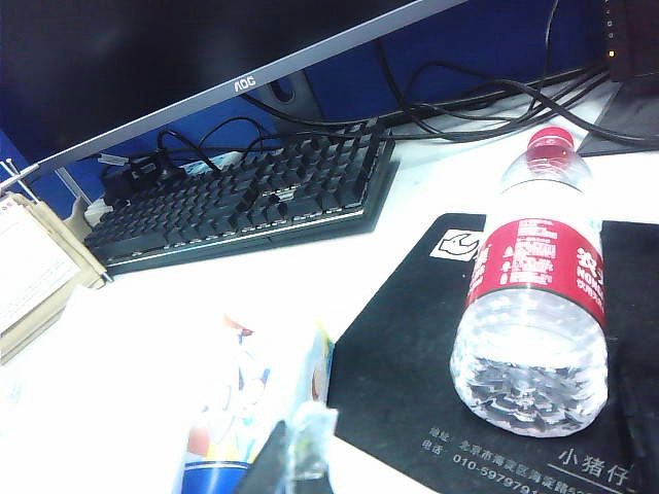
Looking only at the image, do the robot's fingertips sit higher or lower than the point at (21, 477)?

higher

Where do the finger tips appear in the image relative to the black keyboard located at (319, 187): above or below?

below

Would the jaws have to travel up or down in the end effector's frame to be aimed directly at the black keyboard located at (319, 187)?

down

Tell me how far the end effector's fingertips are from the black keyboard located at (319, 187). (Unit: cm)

33.3

